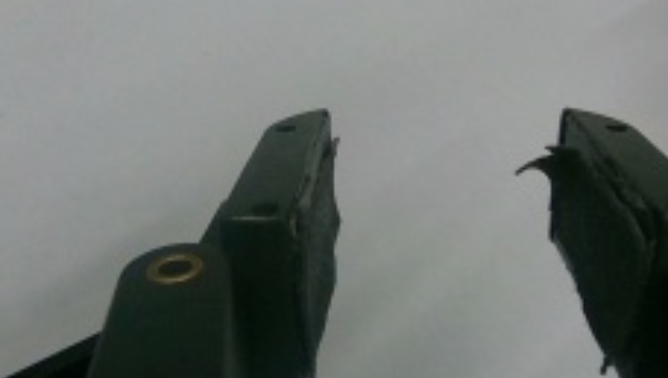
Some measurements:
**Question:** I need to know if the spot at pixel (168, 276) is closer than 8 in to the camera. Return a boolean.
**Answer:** true

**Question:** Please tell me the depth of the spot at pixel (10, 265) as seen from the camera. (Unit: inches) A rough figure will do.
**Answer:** 6 in.

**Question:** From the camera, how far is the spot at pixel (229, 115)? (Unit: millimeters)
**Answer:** It's 176 mm away.

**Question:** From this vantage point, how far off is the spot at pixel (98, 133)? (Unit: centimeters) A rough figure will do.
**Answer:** Somewhere near 17 cm.

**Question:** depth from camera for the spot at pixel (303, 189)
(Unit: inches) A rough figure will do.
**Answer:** Close to 3 in.

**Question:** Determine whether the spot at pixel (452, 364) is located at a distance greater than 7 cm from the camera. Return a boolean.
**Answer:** true

